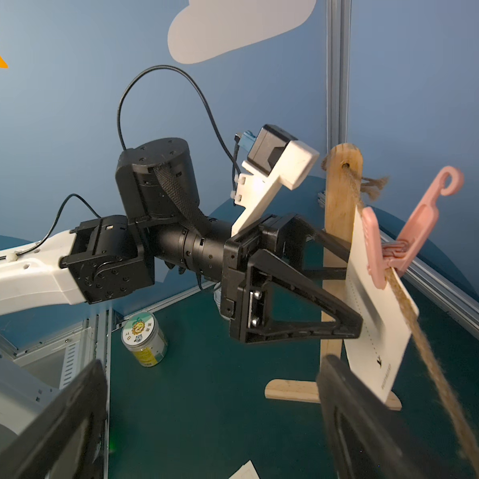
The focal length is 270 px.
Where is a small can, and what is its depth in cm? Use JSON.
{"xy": [145, 341], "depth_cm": 58.0}
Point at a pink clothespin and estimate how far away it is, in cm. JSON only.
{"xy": [390, 255], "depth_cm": 15.4}
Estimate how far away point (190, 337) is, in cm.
66.0
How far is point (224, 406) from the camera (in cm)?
53.2
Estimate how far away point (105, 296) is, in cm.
27.0
